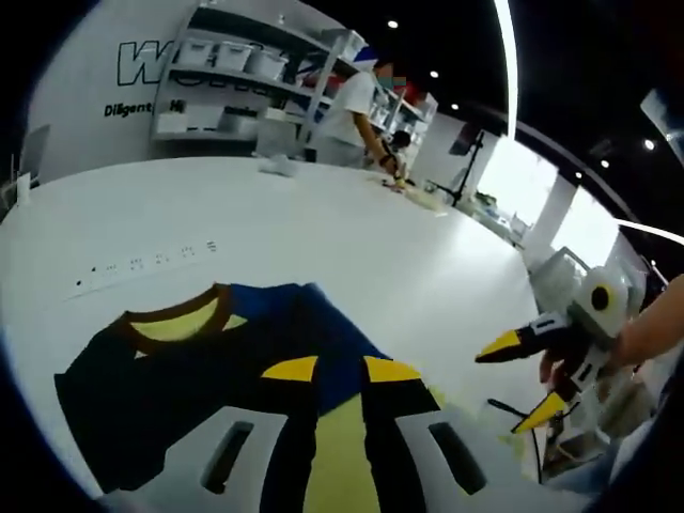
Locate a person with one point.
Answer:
(358, 107)

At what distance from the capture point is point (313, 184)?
744 millimetres

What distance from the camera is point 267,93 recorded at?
200.8cm

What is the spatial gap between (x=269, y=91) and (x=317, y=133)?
5.105ft

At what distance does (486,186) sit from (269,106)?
4.801 m

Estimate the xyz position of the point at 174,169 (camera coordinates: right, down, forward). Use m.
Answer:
(-0.509, -0.258, 0.495)

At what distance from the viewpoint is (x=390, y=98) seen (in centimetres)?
275.6

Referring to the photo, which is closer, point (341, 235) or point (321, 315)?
point (321, 315)

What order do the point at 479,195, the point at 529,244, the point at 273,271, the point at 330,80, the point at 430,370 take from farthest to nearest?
1. the point at 529,244
2. the point at 479,195
3. the point at 330,80
4. the point at 273,271
5. the point at 430,370

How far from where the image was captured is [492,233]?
137.4 cm

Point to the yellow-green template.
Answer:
[333, 460]

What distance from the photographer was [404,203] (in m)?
0.979

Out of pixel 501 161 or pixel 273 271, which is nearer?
pixel 273 271

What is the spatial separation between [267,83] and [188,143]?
3.200ft

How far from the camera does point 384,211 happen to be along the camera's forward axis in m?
0.753

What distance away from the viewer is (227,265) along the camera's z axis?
0.281m

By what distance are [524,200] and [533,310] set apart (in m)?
5.051

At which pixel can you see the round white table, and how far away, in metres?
[353, 224], 0.551 metres

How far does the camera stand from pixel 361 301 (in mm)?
320

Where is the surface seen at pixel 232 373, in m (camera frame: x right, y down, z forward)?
(-0.100, 0.103, 0.163)

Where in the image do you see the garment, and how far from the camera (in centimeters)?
(203, 353), 16.6 centimeters
